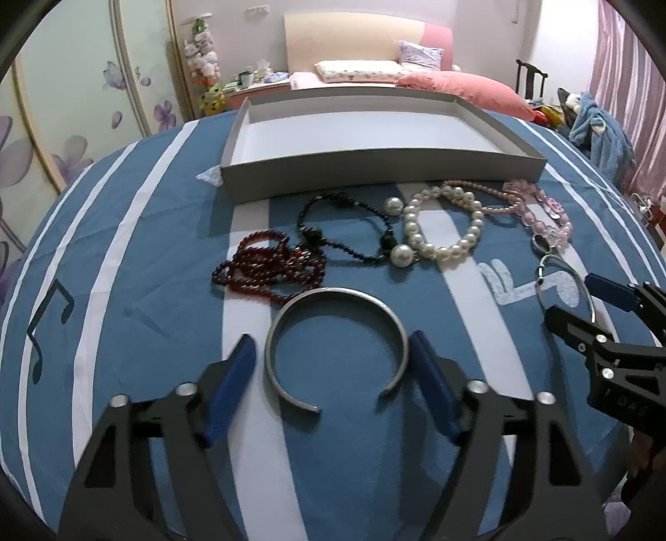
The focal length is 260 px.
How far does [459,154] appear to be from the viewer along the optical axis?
179mm

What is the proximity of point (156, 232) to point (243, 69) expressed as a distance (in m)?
2.190

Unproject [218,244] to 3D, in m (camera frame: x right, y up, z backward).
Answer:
(-0.078, 0.018, -0.164)

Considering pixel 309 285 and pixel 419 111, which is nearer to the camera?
pixel 309 285

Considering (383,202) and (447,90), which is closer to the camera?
(383,202)

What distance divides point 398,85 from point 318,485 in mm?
1774

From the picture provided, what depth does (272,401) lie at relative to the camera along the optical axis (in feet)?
0.350

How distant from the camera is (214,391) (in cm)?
7.5

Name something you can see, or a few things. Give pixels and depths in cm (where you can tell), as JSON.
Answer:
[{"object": "black beaded strand", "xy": [346, 233]}, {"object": "dark red bead string", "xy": [271, 266]}, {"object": "grey tray", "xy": [375, 160], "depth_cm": 17.7}, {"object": "open silver cuff", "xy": [333, 333], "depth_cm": 12.7}, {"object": "blue striped bedcover", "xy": [146, 291], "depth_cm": 14.1}]

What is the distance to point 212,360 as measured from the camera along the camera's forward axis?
0.117 meters

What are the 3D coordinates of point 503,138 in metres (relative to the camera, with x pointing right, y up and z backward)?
(0.227, 0.174, -0.251)

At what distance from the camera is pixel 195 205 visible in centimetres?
19.2

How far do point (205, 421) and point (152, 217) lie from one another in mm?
198

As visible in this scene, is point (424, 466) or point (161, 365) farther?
point (161, 365)

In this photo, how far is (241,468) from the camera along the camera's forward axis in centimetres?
8.6

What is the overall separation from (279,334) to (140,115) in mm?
1631

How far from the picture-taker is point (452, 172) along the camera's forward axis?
0.195 meters

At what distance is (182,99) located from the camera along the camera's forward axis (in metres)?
1.470
